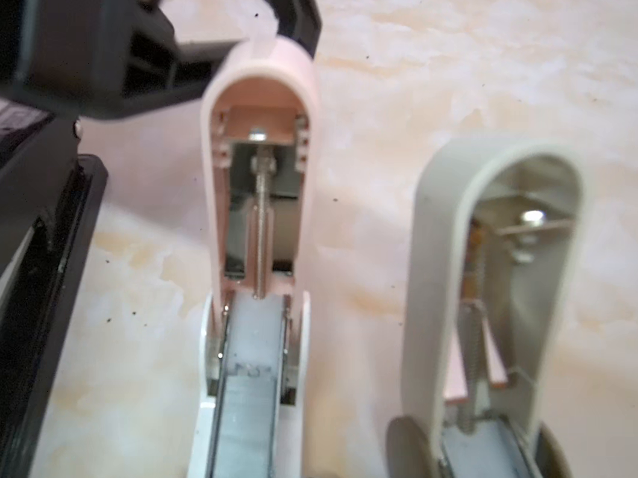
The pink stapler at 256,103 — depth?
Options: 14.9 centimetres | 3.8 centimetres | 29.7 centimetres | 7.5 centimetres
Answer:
7.5 centimetres
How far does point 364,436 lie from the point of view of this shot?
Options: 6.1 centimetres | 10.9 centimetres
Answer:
10.9 centimetres
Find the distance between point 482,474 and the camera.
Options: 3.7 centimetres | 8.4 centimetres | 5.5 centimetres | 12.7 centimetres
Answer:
8.4 centimetres
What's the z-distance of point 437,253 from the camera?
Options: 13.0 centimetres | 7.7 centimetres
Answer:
7.7 centimetres
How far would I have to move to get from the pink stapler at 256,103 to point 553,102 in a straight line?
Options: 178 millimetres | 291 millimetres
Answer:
178 millimetres
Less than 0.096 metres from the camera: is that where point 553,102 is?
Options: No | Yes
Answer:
No
